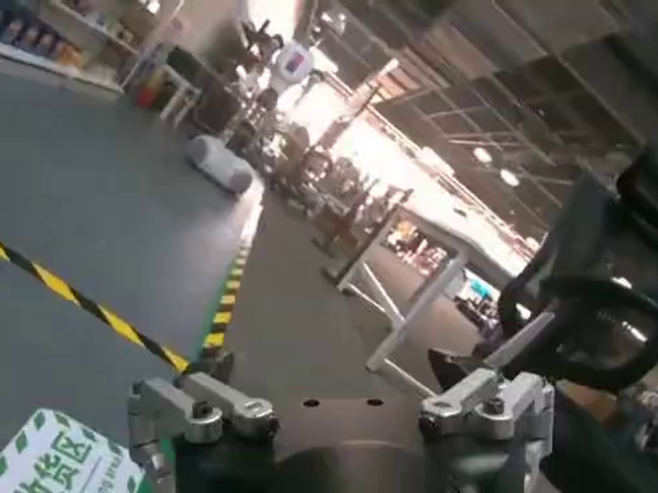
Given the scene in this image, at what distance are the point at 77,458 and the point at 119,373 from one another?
25.8cm

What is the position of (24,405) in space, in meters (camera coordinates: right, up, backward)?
(-0.488, -0.254, -0.684)

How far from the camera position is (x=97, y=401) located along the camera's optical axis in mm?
801

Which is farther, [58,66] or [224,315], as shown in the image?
[58,66]

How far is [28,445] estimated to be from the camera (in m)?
0.632

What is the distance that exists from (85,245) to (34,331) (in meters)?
0.498

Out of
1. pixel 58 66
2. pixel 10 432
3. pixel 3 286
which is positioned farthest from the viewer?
pixel 58 66

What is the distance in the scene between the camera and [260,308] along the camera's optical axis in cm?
192.0

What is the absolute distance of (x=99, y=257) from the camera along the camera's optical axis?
1275mm

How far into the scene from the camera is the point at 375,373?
2333 millimetres

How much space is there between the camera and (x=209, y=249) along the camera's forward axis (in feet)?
6.968

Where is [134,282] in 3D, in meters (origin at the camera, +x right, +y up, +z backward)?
(-0.580, -0.106, -1.299)

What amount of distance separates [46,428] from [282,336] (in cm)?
117.4

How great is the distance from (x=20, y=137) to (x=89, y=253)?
2.530 ft

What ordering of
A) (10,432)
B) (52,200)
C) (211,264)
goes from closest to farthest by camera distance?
(10,432) < (52,200) < (211,264)

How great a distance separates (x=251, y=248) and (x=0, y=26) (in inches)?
65.61

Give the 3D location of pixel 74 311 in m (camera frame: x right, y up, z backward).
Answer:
(-0.578, -0.147, -0.979)

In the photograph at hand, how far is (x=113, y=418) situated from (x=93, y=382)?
0.302 ft

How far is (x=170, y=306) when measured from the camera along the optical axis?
1.333 meters

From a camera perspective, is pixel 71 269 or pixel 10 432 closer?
pixel 10 432

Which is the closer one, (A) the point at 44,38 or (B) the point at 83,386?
(B) the point at 83,386

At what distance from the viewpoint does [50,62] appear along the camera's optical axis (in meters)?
2.606

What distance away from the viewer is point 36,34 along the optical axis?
233.0cm
